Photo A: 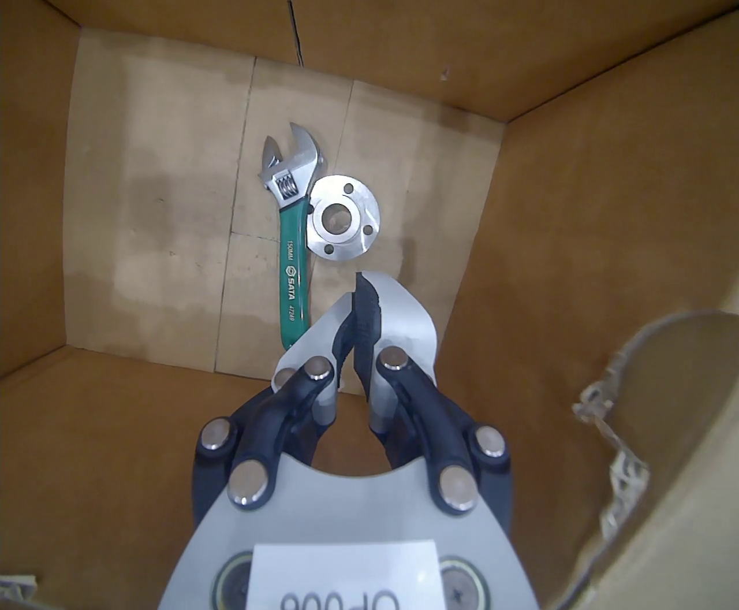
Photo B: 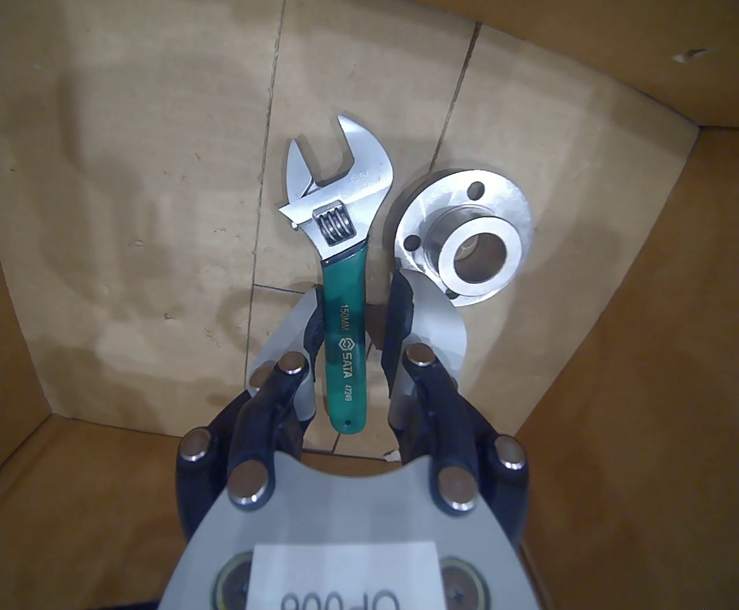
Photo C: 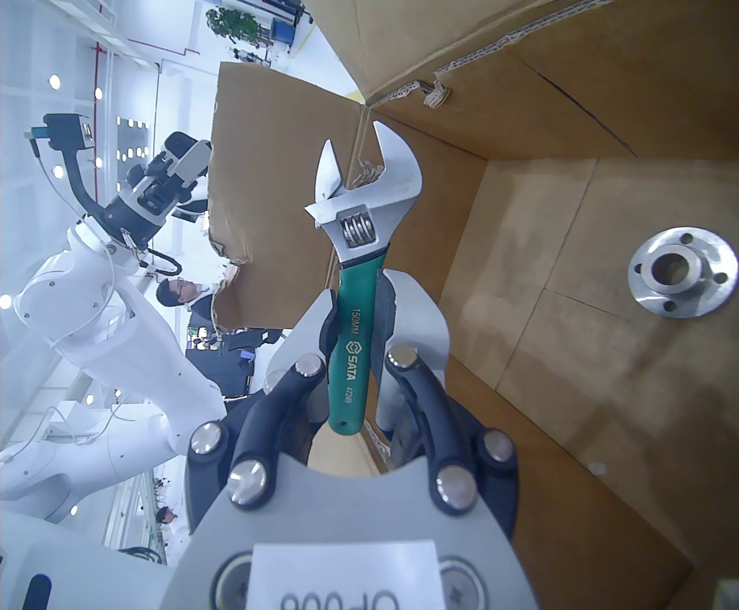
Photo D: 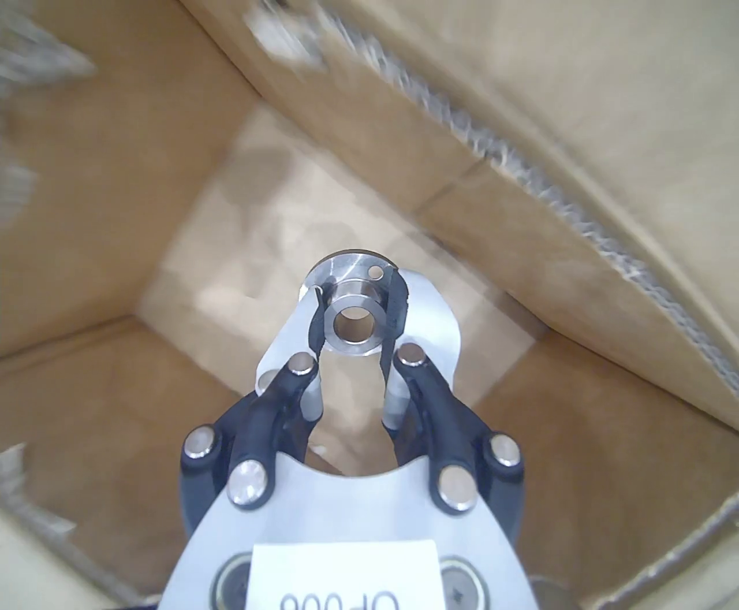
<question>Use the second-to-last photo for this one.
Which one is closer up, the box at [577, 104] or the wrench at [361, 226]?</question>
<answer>wrench</answer>
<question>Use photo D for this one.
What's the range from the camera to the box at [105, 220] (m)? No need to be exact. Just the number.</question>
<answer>0.15</answer>
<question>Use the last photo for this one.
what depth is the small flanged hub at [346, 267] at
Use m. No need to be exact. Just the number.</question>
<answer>0.13</answer>
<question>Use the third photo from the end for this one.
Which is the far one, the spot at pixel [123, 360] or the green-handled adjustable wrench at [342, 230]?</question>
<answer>spot at pixel [123, 360]</answer>
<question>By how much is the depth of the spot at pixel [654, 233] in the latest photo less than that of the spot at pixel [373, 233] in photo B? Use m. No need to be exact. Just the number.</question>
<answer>0.06</answer>
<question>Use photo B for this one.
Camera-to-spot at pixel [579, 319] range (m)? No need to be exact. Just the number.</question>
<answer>0.14</answer>
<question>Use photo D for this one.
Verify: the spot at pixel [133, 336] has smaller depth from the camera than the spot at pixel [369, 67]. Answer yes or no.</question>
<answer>no</answer>
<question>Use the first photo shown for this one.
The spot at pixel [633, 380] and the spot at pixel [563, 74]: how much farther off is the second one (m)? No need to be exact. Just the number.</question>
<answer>0.03</answer>
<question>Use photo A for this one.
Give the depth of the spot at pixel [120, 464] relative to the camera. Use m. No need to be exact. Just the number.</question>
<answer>0.13</answer>
